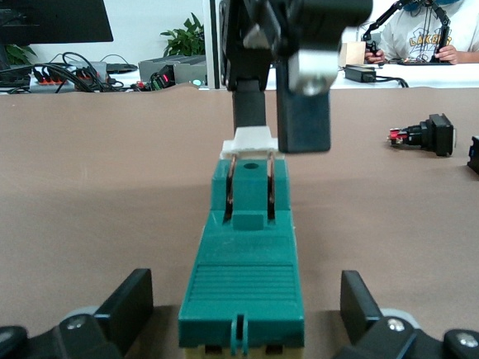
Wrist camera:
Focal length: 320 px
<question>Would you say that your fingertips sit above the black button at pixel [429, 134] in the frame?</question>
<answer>No.</answer>
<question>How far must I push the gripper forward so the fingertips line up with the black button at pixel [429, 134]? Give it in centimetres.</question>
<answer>17.5 cm ahead.</answer>
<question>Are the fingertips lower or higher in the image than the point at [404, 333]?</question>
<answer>In the image, the fingertips appear higher than the point at [404, 333].</answer>
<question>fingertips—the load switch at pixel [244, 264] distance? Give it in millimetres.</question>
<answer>42 mm in a straight line.</answer>
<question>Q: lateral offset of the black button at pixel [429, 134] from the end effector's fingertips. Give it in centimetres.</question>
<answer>17.9 cm to the right to line up with the black button at pixel [429, 134].</answer>
